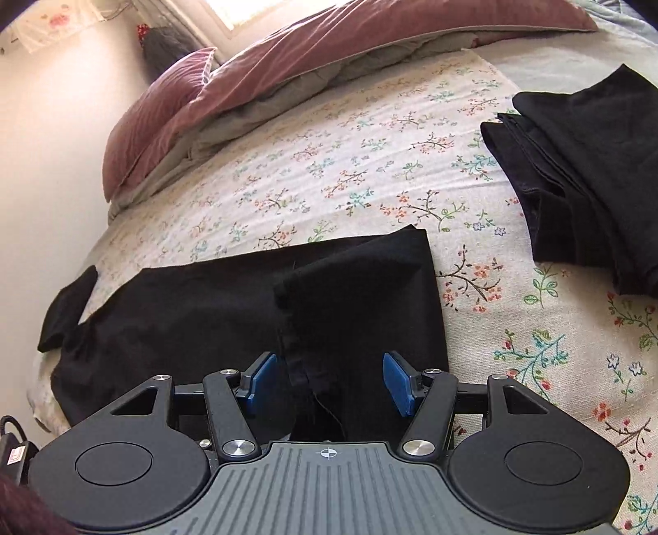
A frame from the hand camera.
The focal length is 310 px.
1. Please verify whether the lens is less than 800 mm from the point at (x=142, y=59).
no
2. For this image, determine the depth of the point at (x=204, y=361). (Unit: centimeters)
25.7
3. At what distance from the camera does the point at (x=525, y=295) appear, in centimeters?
16.3
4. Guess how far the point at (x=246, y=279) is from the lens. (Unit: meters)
0.295
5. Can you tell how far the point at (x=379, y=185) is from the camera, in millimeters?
300
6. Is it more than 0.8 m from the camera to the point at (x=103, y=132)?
yes
